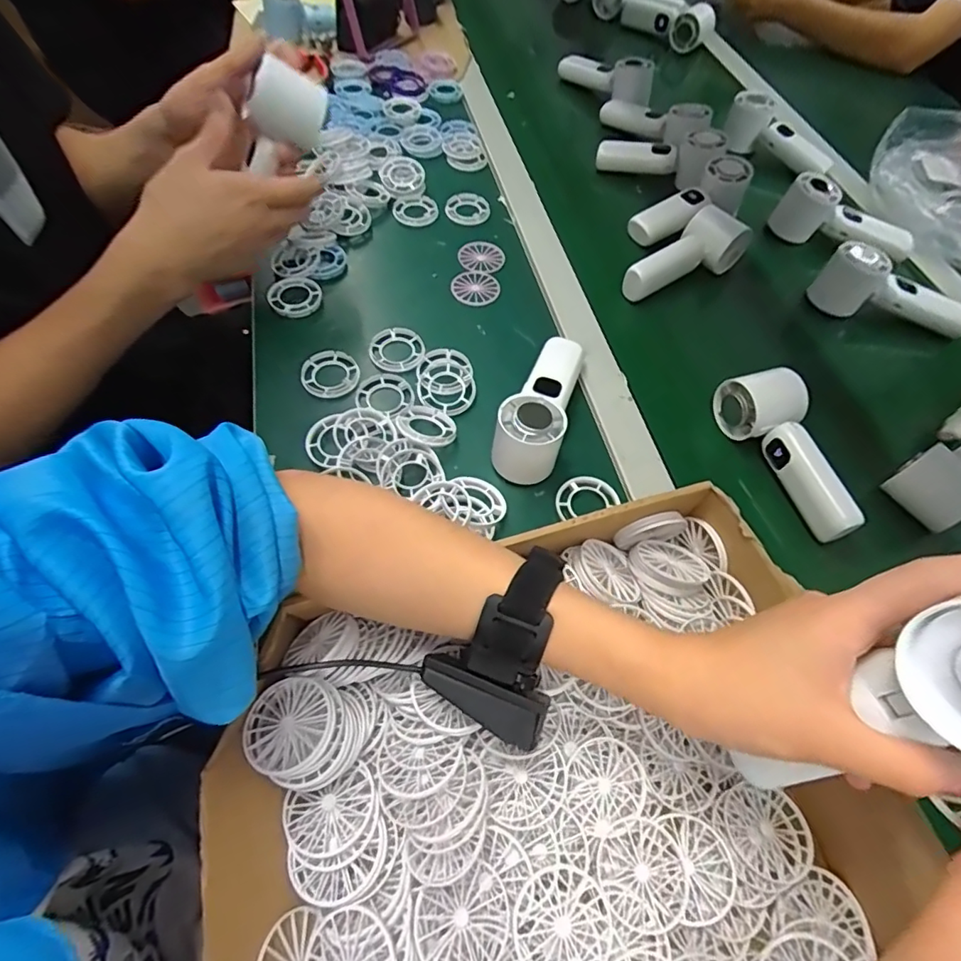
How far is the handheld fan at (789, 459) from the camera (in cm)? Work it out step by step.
Opposite edges: (748, 374), (824, 543)
Physical span ≈ 15.8 cm
Span in the image = √((824 - 748)² + (543 - 374)²) = 185 px
Focal length ≈ 540 px
Distance = focal length · physical span / span in the image = 540 · 15.8 / 185 = 46.1 cm
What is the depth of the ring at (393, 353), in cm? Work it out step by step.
Opposite edges: (368, 350), (425, 350)
Physical span ≈ 5.5 cm
Span in the image = 425 - 368 = 57 px
Distance = focal length · physical span / span in the image = 540 · 5.5 / 57 = 52.1 cm
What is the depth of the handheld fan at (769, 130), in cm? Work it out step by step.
Opposite edges: (723, 126), (833, 163)
Physical span ≈ 15.9 cm
Span in the image = √((833 - 723)² + (163 - 126)²) = 116 px
Distance = focal length · physical span / span in the image = 540 · 15.9 / 116 = 74.0 cm
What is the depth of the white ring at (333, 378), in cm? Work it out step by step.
Opposite edges: (300, 374), (360, 374)
Physical span ≈ 5.6 cm
Span in the image = 360 - 300 = 60 px
Distance = focal length · physical span / span in the image = 540 · 5.6 / 60 = 50.4 cm
